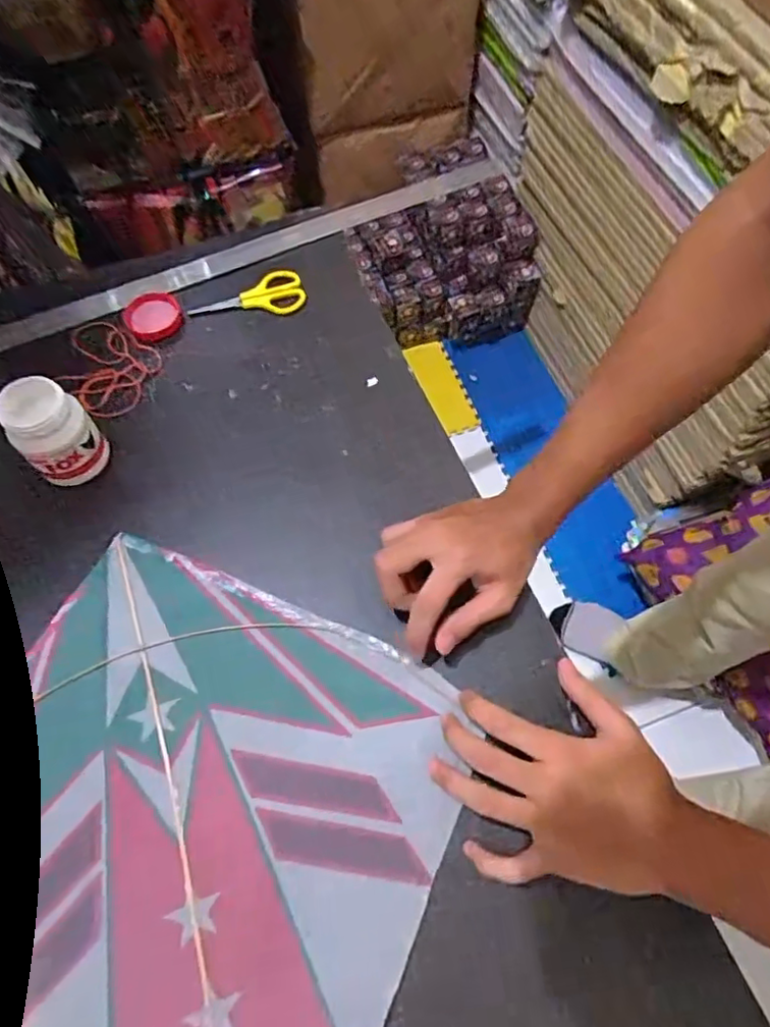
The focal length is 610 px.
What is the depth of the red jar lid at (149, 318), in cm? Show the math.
Edge pixels: (122, 318), (184, 318)
Physical size ~ 6.2 cm
Size in the image = 184 - 122 = 62 px
Distance = focal length * physical size / size in the image = 610 * 6.2 / 62 = 61.0 cm
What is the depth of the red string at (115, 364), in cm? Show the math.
Edge pixels: (70, 341), (146, 394)
Physical size ~ 8.9 cm
Size in the image = sqrt((146 - 70)**2 + (394 - 341)**2) = 93 px
Distance = focal length * physical size / size in the image = 610 * 8.9 / 93 = 58.4 cm
